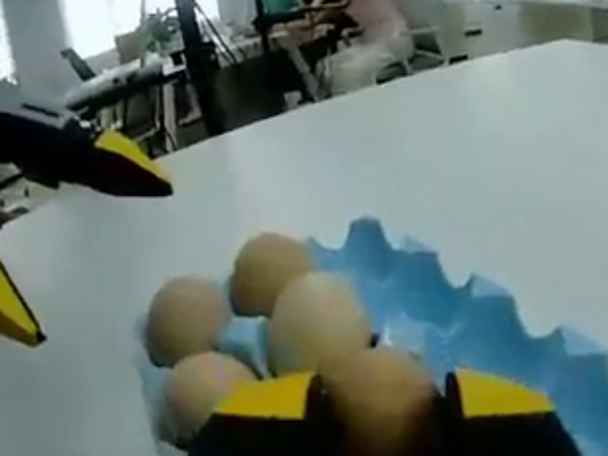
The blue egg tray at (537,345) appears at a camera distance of 5.5 inches.
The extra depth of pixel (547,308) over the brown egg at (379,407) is 3.0 inches.
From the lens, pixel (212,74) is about 27.8 inches away.
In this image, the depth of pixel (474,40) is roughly 114.1 inches.
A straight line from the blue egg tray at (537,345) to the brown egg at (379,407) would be 3.0 inches long.
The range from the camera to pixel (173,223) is 14.3 inches.
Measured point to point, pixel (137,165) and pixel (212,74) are 22.4 inches apart.
